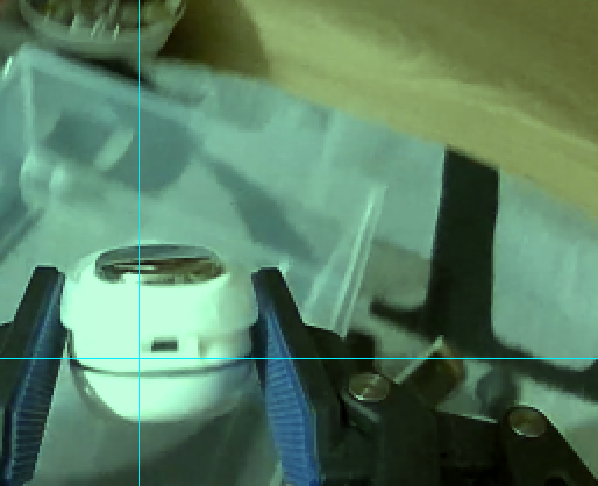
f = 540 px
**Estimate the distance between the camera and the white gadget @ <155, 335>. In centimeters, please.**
9.4

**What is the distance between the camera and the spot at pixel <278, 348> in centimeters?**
9.8

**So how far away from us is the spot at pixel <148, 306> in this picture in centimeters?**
9.5

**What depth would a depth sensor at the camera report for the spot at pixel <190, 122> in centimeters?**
20.4

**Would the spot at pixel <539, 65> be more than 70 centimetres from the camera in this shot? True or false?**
false

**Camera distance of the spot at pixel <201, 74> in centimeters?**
32.2

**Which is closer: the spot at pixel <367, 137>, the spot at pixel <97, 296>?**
spot at pixel <97, 296>

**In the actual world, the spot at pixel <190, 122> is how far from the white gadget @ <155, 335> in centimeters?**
12.8

